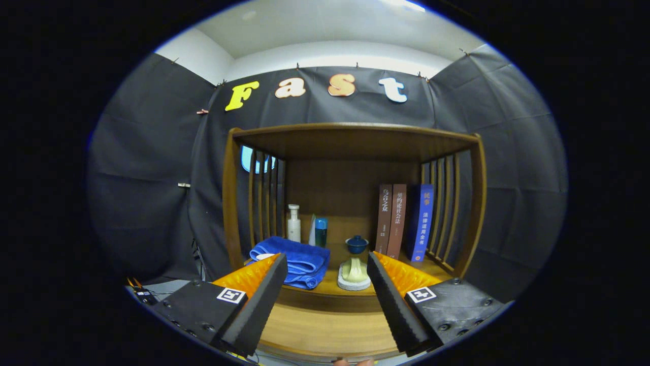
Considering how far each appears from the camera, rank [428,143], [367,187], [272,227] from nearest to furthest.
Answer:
[428,143], [272,227], [367,187]

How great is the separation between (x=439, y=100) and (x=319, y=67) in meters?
1.100

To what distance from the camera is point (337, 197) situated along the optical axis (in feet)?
2.074

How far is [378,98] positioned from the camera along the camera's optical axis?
1.065 m

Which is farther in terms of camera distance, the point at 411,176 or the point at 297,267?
the point at 411,176

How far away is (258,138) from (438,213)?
55.0 centimetres

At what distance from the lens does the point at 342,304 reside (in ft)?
0.904

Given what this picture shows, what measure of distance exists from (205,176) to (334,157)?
111.2 cm

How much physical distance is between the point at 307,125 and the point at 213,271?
1576 millimetres

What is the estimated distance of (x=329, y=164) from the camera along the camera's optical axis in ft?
2.090

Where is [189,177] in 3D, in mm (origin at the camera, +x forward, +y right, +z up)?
(1024, -1172, 115)

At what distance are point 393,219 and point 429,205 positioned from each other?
114 millimetres

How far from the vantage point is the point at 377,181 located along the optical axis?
0.607 metres

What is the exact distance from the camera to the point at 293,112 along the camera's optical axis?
106.4cm

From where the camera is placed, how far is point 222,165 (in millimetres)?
1046

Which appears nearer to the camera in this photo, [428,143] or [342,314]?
[342,314]

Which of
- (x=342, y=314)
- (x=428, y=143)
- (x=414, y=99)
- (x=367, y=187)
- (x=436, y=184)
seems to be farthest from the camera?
(x=414, y=99)

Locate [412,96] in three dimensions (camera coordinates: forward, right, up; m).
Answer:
(1.043, 0.692, 0.882)

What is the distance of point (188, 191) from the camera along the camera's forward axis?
1.016 meters

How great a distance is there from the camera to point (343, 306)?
271 millimetres

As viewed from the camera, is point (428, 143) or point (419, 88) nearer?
point (428, 143)

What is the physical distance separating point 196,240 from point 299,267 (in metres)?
1.296

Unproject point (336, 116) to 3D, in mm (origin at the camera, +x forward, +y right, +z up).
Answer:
(1057, 51, 582)
